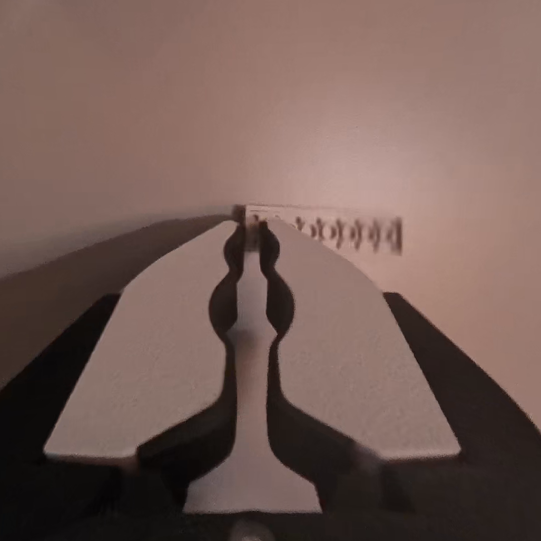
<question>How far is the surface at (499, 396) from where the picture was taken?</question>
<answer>75 millimeters</answer>
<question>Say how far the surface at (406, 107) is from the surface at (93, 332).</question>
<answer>139 millimeters</answer>
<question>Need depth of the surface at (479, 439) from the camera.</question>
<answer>69 millimeters</answer>
